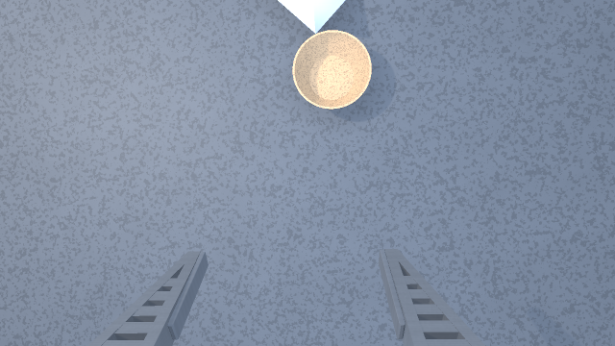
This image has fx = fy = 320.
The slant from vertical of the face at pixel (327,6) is 0°.
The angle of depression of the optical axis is 86°.
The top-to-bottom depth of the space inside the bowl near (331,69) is 3.0 centimeters.
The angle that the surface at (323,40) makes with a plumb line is 22°.
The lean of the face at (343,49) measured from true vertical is 31°.
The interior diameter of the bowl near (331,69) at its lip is 8.1 centimeters.
